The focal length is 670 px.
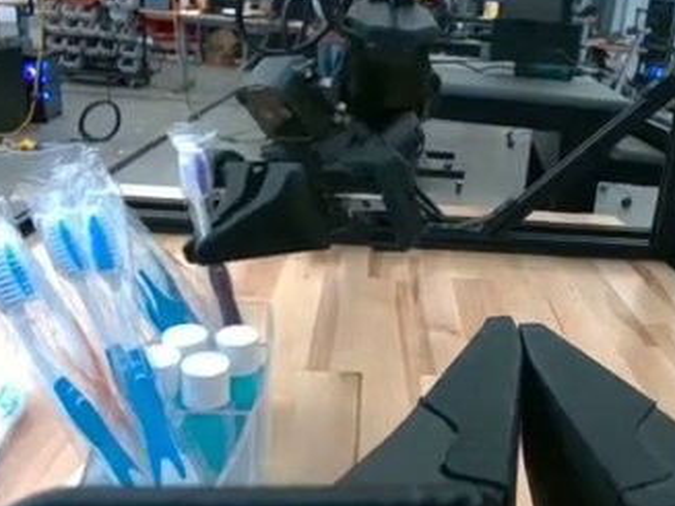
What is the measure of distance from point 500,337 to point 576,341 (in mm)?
427

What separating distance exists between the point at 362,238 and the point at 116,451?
0.356 metres

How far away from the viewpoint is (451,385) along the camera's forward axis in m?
0.080

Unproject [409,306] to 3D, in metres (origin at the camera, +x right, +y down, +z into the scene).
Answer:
(0.059, 0.042, 0.532)

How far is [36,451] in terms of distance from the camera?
0.389m

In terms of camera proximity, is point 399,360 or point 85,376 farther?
point 399,360

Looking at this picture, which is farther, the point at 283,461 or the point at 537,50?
the point at 537,50

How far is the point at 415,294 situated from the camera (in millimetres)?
549

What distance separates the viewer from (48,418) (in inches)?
16.24

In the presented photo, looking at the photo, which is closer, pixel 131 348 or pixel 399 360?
pixel 131 348

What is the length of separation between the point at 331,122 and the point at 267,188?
6.3 cm

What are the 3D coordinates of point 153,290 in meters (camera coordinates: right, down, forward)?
(-0.087, 0.018, 0.348)

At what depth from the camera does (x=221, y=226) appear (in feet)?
1.240

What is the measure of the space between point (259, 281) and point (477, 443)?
1.641 feet

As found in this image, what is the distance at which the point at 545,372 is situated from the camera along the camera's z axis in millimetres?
84

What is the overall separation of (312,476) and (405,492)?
0.352 meters

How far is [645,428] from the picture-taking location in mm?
65

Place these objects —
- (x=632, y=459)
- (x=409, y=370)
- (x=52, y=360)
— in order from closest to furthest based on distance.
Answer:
(x=632, y=459)
(x=52, y=360)
(x=409, y=370)

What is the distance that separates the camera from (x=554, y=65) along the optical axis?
3.562ft

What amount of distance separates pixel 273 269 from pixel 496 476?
1.733 ft

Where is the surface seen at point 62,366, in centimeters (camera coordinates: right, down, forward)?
(-11.5, 4.8, 31.3)

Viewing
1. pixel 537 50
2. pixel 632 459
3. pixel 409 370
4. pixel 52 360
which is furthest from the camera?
pixel 537 50

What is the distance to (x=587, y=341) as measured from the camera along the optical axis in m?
0.490
